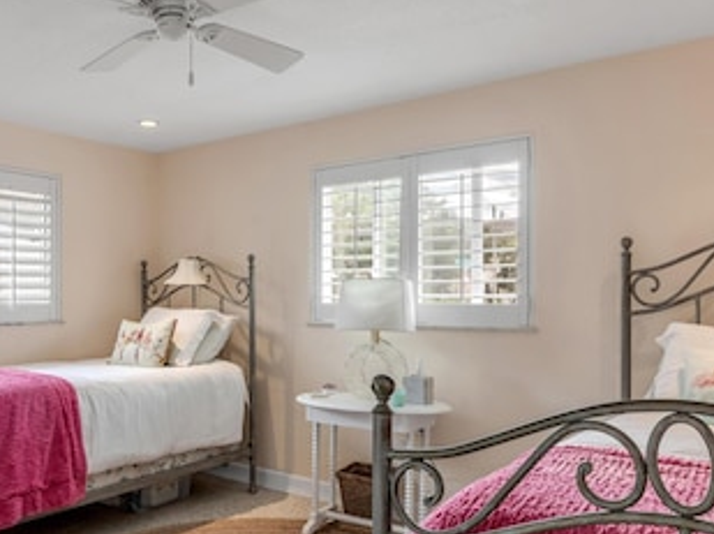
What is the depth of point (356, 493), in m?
3.752
